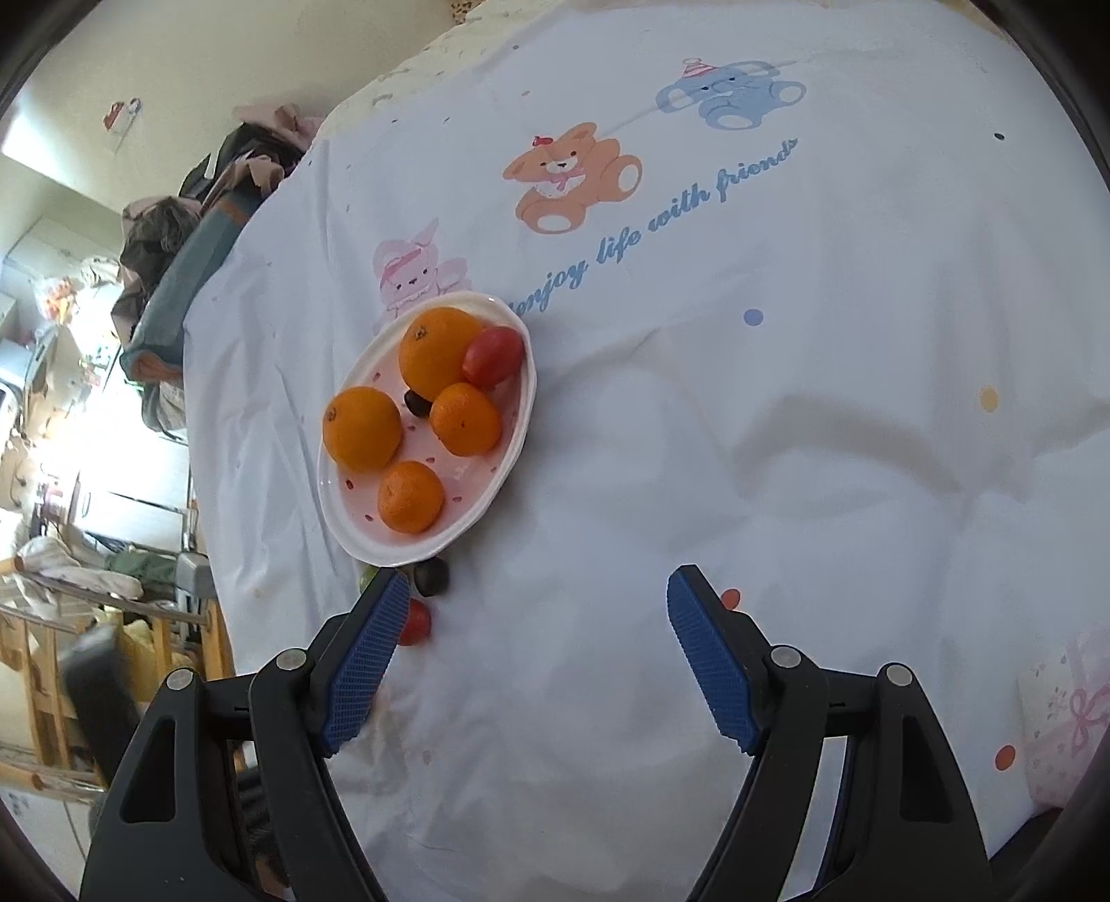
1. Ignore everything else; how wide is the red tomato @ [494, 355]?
roughly 40 millimetres
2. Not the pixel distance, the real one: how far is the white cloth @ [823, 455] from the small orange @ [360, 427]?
roughly 271 millimetres
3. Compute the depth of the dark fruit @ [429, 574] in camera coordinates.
roughly 240 millimetres
